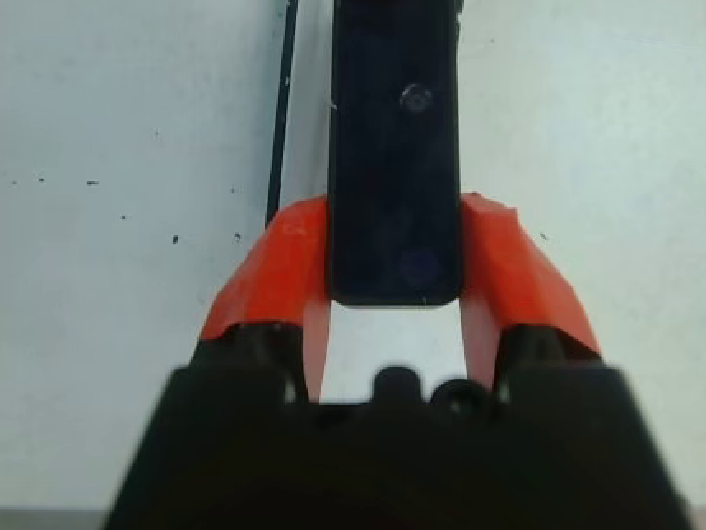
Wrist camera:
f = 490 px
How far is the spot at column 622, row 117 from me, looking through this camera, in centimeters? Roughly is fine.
16
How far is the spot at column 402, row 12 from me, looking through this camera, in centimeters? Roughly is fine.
11
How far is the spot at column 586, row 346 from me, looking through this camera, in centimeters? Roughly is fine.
7
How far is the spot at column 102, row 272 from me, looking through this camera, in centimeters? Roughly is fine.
17
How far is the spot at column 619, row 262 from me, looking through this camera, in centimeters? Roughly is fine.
17
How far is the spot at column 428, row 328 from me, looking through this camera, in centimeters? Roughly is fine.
17
